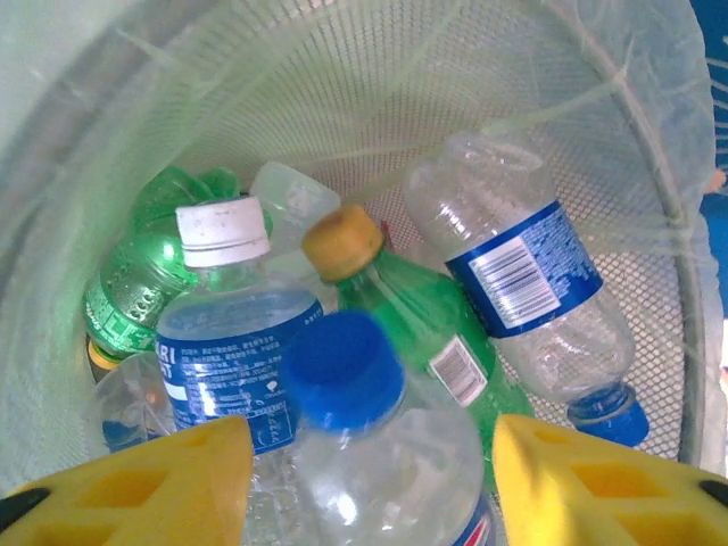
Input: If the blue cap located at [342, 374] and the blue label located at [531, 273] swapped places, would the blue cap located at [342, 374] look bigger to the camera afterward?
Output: No
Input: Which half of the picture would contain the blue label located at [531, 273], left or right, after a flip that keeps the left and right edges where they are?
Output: Right
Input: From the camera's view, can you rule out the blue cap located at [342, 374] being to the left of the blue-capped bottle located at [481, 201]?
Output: No
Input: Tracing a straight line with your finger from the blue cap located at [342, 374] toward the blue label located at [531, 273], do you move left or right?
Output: Right
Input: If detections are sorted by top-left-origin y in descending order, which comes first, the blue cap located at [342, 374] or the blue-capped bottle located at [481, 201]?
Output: The blue cap
